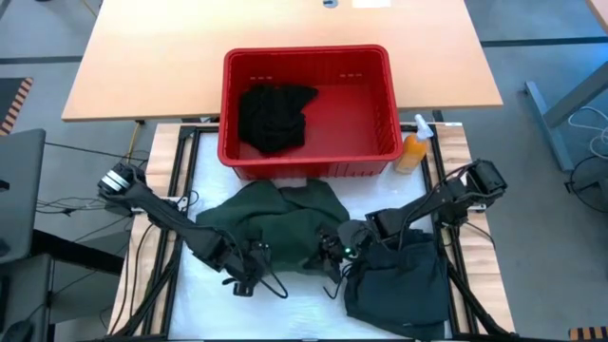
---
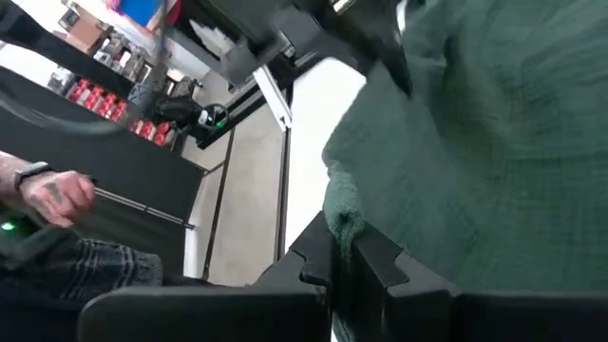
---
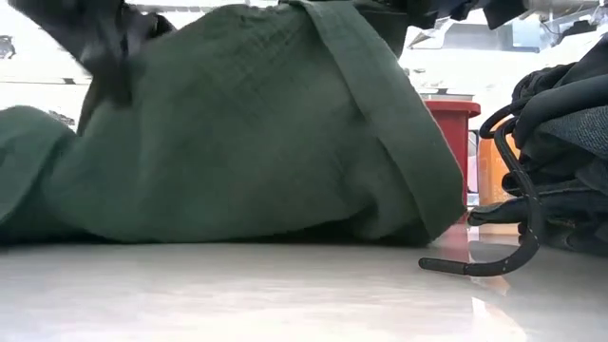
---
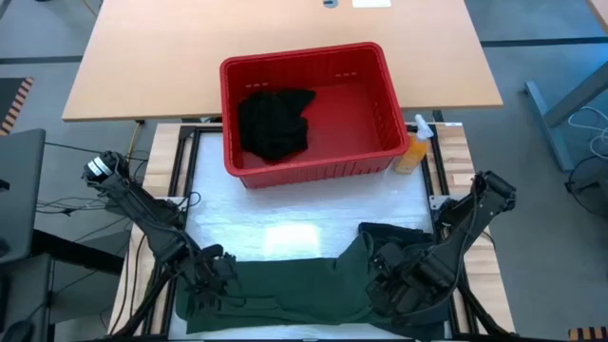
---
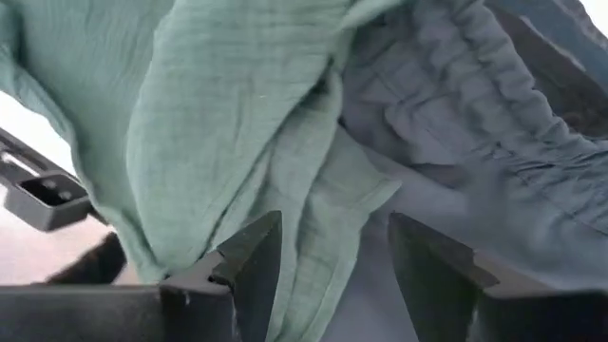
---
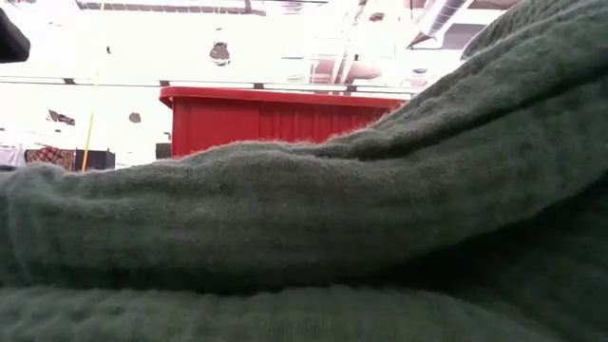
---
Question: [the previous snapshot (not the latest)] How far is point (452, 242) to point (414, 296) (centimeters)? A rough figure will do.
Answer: They're about 2 cm apart.

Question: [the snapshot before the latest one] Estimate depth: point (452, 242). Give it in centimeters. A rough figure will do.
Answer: 8 cm or so.

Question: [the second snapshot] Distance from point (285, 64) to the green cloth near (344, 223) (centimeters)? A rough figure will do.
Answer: They're about 48 cm apart.

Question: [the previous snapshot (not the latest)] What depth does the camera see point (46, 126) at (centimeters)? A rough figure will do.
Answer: 30 cm.

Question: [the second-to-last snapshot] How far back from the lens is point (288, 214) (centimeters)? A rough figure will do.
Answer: Estimated at 16 cm.

